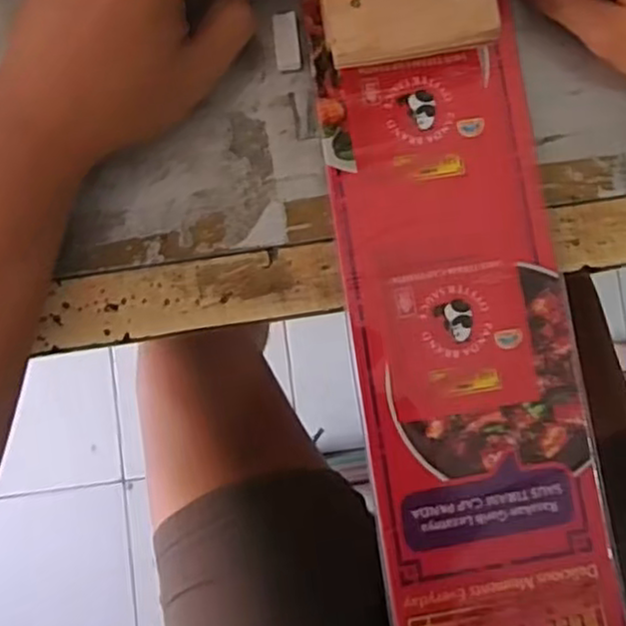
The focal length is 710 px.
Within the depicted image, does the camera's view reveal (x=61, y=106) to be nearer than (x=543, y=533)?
Yes

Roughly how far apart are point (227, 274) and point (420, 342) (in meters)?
0.102

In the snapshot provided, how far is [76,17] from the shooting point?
11.44 inches

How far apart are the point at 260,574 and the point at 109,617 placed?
2.728 feet

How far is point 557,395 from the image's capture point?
344 millimetres

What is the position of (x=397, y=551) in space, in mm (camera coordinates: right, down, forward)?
(40, 111, 339)

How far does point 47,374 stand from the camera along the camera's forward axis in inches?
48.34

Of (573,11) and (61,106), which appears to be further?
(573,11)

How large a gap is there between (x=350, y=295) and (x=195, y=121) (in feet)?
0.386

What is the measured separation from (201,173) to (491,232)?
0.487ft

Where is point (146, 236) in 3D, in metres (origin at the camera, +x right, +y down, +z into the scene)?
(-0.082, -0.038, 0.351)

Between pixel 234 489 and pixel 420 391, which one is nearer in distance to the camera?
pixel 420 391

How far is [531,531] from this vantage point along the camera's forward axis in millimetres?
341

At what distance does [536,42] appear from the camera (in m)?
0.355

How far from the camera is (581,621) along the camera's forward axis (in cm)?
33.6

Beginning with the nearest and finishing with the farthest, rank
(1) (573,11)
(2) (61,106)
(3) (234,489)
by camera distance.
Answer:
(2) (61,106) < (1) (573,11) < (3) (234,489)

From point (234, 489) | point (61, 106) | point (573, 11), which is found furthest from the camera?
point (234, 489)

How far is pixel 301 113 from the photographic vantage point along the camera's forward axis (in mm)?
352

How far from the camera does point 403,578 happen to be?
338 millimetres

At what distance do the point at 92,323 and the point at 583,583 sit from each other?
0.267 meters

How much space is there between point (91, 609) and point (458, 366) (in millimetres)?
1169

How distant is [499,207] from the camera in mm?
349

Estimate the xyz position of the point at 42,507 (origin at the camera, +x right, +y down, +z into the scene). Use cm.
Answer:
(-46.6, 33.3, 126.7)
